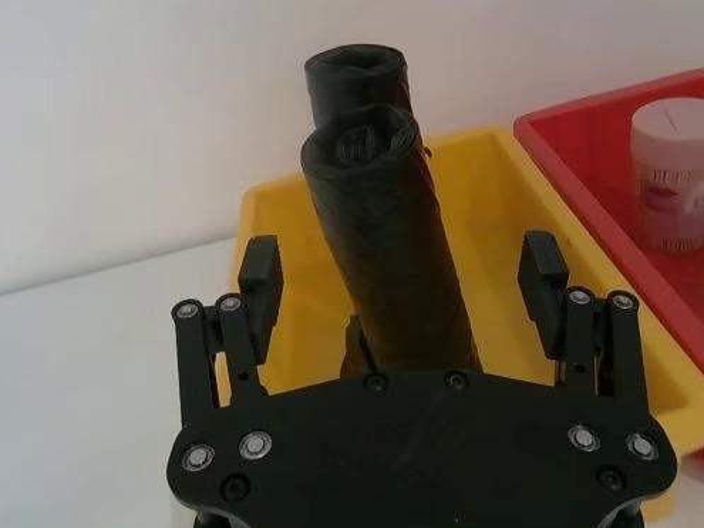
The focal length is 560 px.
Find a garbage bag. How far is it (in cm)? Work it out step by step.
Location: (393, 248)
Edges: (335, 260), (444, 231)
Size in the image = √((444 - 335)² + (260 - 231)²) = 113 px
Physical size ≈ 4.1 cm
Depth = focal length × physical size / size in the image = 560 × 4.1 / 113 = 20.3 cm
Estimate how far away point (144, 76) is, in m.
0.421
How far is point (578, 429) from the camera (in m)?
0.109
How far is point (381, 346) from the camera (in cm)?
22.2
